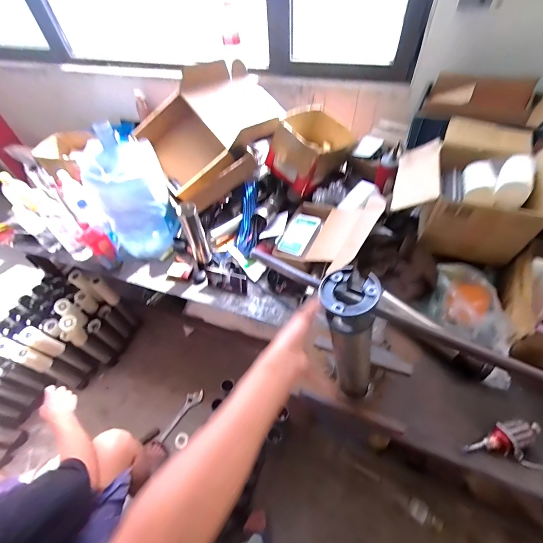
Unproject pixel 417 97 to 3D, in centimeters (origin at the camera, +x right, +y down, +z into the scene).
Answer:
(65.1, -77.5, 130.7)

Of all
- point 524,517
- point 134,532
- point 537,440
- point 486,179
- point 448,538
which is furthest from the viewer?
point 448,538

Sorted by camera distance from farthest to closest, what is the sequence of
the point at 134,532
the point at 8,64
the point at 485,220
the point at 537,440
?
the point at 8,64
the point at 485,220
the point at 537,440
the point at 134,532

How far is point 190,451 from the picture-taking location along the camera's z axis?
0.335m

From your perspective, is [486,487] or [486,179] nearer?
[486,179]

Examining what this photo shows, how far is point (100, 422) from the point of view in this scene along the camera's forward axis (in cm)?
146.0

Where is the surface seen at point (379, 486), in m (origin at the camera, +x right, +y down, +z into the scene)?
(0.435, 0.866, 1.181)

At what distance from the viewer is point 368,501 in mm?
1174

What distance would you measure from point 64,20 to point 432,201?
2.311m

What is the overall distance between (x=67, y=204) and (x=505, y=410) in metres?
1.588

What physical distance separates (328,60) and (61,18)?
1610 mm

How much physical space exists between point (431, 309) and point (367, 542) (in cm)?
99.6

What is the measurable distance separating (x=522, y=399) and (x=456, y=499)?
2.282 ft

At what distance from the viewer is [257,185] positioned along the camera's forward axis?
1.273 m

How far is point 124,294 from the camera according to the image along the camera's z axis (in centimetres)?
175.9

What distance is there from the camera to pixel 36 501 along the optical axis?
69.6cm

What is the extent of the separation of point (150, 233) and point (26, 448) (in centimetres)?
118.5

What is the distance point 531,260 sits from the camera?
0.779 metres

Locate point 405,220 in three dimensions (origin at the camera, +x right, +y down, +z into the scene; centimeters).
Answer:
(46.7, -17.8, 102.4)

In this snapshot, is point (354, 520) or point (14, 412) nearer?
point (354, 520)

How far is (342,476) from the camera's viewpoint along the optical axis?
119.2cm

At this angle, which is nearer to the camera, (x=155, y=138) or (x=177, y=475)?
(x=177, y=475)

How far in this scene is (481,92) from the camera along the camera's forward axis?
3.449 feet
